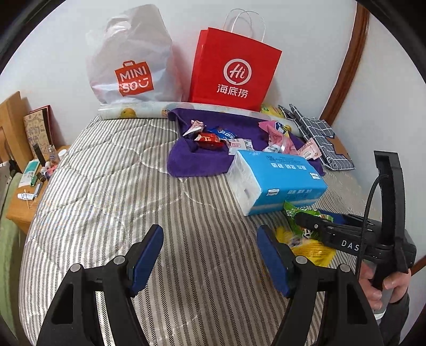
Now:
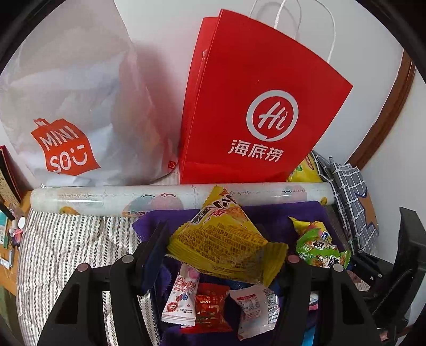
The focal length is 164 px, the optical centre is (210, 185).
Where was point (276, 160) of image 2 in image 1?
[245, 97]
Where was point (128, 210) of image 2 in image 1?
[165, 109]
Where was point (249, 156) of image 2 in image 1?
[228, 93]
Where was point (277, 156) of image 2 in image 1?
[245, 94]
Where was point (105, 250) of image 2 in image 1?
[148, 128]
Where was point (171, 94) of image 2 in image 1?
[185, 68]
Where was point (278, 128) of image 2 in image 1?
[241, 77]
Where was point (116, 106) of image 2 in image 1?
[168, 62]
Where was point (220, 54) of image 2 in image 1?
[209, 45]
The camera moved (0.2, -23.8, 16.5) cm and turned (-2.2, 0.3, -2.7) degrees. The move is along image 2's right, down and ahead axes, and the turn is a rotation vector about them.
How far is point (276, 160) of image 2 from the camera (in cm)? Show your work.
Match in image 1: (245, 97)
Lens distortion: too large to triangulate
Depth by eye ≈ 26.8 cm
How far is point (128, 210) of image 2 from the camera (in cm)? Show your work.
Match in image 1: (165, 109)
Lens distortion: too large to triangulate
Depth by eye ≈ 18.9 cm
